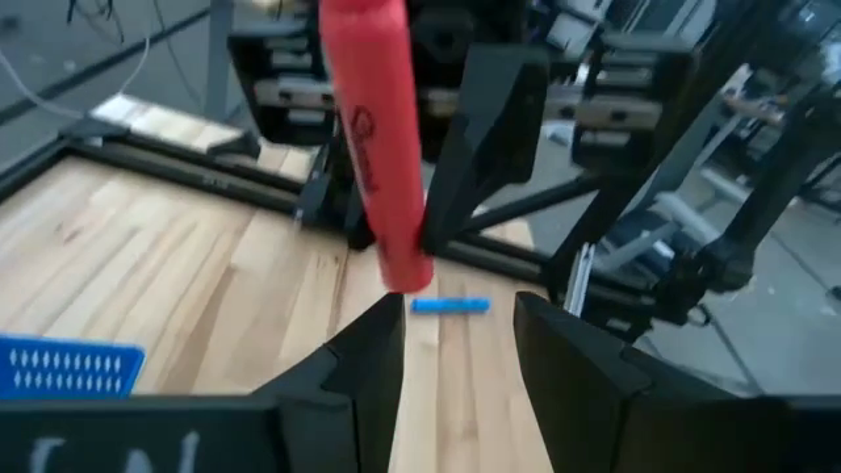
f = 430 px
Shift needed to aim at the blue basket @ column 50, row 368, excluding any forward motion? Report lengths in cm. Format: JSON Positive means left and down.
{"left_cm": 31.8, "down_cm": 16.2}
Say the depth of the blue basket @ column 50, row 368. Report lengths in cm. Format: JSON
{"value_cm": 34.6}
